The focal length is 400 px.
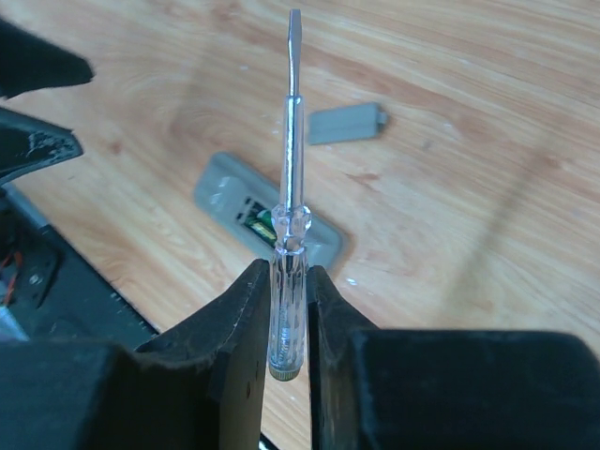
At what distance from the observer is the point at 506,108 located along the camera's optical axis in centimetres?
23.7

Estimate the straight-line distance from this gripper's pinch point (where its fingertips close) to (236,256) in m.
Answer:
0.179

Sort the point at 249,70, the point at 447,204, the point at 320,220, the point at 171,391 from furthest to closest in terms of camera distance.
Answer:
the point at 249,70 → the point at 320,220 → the point at 447,204 → the point at 171,391

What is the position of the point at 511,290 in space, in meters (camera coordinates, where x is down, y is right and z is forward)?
(0.038, 0.122, 0.230)

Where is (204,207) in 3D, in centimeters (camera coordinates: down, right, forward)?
(-1.4, -7.4, 31.5)

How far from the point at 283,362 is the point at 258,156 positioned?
198 mm

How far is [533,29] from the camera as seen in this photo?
0.760 feet

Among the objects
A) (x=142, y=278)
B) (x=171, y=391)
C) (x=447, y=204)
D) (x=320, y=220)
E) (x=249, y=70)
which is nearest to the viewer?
(x=171, y=391)

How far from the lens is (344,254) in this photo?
280 mm

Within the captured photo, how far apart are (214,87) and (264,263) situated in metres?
0.250

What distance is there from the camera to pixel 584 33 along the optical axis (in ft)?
0.721

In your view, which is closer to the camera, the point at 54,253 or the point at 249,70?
the point at 249,70

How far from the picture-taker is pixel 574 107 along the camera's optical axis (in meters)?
0.221

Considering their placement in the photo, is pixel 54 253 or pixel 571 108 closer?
pixel 571 108

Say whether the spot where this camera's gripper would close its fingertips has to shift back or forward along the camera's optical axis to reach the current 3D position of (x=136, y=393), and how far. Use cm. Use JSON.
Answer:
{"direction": "back", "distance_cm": 11.1}

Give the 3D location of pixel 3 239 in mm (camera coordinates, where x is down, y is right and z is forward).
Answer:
(16, -328, 444)

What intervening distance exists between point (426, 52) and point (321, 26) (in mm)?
84

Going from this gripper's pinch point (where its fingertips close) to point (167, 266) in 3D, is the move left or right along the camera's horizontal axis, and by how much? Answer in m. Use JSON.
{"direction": "left", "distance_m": 0.113}

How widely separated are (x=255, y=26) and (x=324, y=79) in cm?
8.4

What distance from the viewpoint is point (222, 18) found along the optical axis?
13.53 inches

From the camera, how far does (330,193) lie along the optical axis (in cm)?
28.7

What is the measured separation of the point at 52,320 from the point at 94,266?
0.081m

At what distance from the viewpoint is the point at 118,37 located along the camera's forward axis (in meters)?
0.407

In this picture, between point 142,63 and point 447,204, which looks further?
point 142,63

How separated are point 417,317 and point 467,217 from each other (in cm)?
6.9

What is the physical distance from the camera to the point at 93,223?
40.9 cm

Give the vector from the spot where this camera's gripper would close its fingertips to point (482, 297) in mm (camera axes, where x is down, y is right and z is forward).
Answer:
(26, 113, 88)
